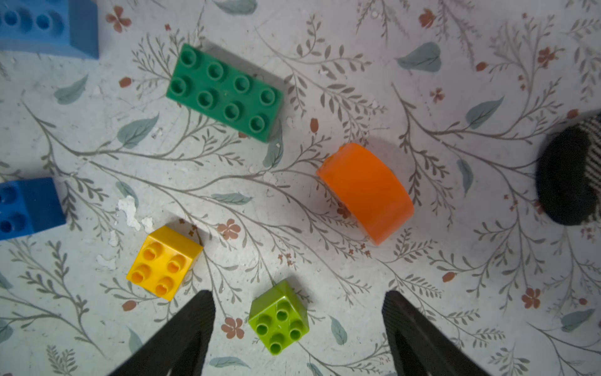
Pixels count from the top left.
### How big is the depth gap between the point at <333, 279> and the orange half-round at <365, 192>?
Roughly 4.3 cm.

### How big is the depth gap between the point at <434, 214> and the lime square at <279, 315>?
Roughly 2.2 cm.

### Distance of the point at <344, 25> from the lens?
Roughly 14.6 cm.

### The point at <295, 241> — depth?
Roughly 16.1 cm.

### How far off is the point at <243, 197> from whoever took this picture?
Roughly 15.4 cm.

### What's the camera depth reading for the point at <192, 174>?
Roughly 15.0 cm.

